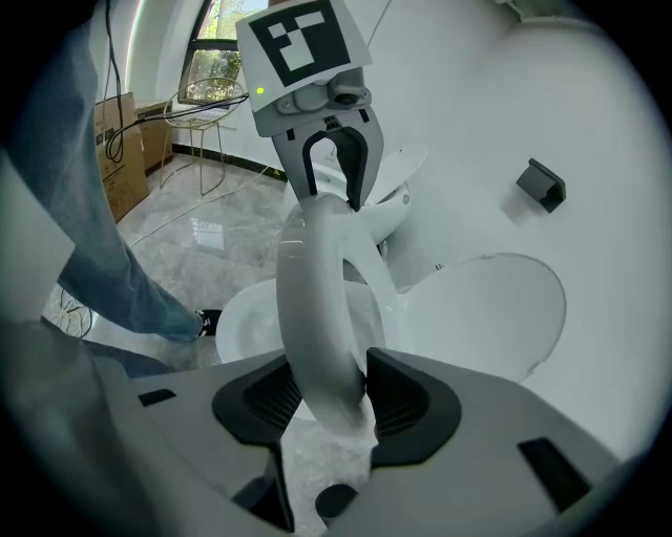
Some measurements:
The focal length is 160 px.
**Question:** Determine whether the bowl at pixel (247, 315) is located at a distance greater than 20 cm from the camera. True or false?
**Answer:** True.

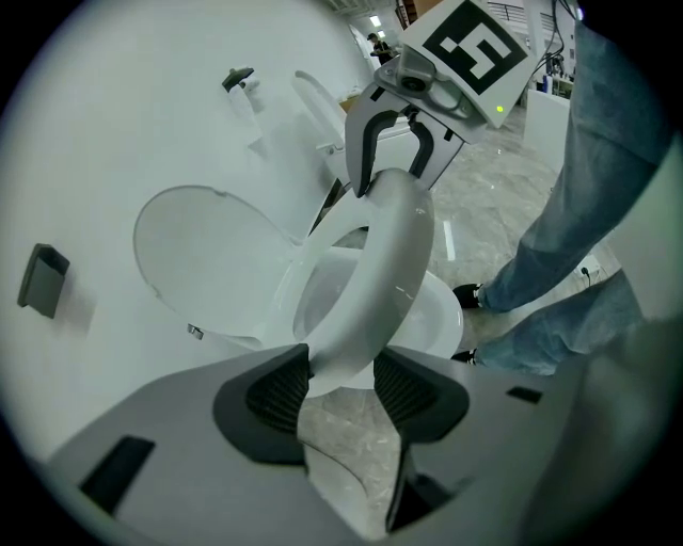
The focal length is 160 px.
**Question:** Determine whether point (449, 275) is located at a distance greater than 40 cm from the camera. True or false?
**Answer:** True.

